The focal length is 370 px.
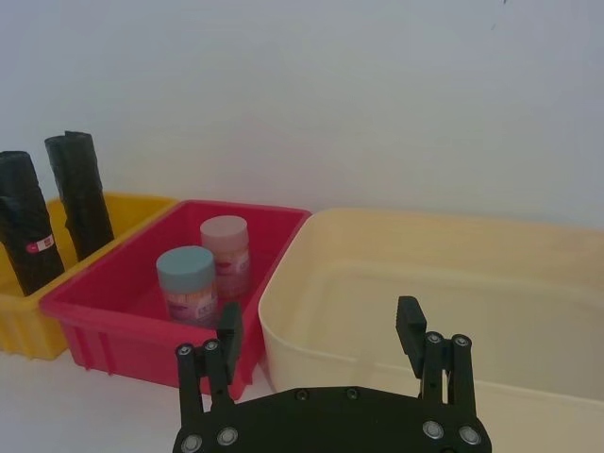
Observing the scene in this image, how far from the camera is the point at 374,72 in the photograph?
0.43 metres

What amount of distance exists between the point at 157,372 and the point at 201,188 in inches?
12.05

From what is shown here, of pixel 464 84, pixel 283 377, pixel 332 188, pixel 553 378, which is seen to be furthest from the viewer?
pixel 332 188

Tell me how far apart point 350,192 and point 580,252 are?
0.27 m

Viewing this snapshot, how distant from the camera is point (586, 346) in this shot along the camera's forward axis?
337 millimetres

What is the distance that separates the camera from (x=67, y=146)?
0.40 metres

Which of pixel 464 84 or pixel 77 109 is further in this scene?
pixel 77 109

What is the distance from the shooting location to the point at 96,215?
43.9 centimetres

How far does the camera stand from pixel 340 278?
43.6 cm

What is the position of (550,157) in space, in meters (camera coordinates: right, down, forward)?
(0.283, -0.080, 0.421)

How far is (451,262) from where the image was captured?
0.43 m

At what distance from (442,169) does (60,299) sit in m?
0.42

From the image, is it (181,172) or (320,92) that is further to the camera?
(181,172)

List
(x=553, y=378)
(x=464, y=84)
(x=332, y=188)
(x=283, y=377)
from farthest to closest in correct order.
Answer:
1. (x=332, y=188)
2. (x=464, y=84)
3. (x=553, y=378)
4. (x=283, y=377)

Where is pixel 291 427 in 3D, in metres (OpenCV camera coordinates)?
(-0.004, 0.056, 0.102)

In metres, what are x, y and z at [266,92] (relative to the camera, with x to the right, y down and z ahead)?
(-0.047, -0.169, 0.468)

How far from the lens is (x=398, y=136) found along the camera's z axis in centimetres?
45.5

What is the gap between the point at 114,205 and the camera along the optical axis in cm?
51.0

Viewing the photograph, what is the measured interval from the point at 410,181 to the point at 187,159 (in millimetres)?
312

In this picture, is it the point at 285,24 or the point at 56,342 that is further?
the point at 285,24

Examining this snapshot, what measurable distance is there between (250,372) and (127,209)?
32.5 centimetres

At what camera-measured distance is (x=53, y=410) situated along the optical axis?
0.934 ft

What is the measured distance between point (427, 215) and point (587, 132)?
193 mm
